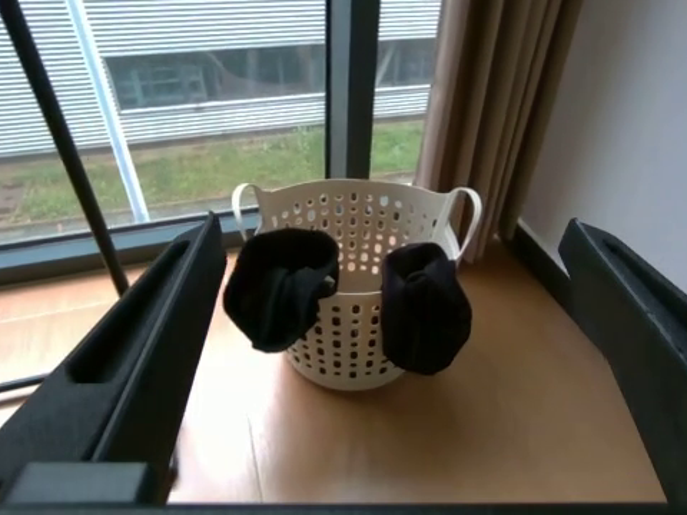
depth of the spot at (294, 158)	129.0 cm
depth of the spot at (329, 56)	111.5 cm
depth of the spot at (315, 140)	127.7 cm
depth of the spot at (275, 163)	128.8 cm
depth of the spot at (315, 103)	120.7 cm
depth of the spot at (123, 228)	126.6 cm
